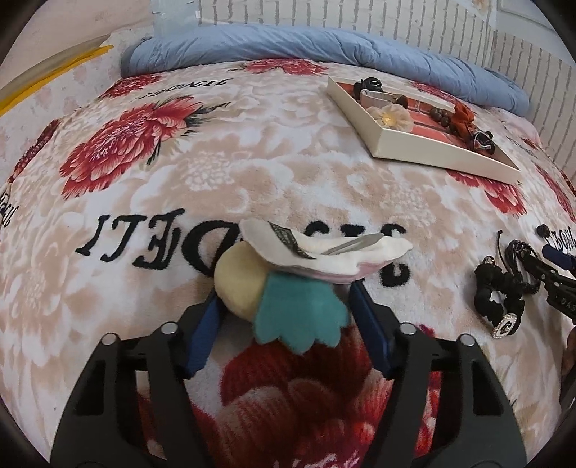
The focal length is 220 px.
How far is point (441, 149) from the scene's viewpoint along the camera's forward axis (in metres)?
0.20

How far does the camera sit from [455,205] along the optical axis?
7.36 inches

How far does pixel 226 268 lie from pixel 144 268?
74 mm

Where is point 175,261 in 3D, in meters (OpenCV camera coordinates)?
(-0.073, 0.021, 0.131)

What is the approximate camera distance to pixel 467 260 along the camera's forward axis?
5.65 inches

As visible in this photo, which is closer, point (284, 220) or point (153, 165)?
point (284, 220)

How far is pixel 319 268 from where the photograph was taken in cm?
9.6

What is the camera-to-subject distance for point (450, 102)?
0.50 meters

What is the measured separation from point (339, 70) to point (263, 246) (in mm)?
680

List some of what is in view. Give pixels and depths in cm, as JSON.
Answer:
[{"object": "plush hair clip", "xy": [288, 281], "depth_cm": 9.7}]

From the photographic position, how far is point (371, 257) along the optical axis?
0.11 m

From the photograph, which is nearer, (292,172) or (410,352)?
(410,352)

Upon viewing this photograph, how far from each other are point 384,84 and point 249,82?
1.215ft

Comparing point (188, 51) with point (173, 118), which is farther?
point (188, 51)

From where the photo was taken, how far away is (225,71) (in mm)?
498

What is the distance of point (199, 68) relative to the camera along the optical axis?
1.831 ft

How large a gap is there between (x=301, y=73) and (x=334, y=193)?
18.53 inches

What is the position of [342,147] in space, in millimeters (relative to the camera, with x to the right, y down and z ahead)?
(59, -89, 225)
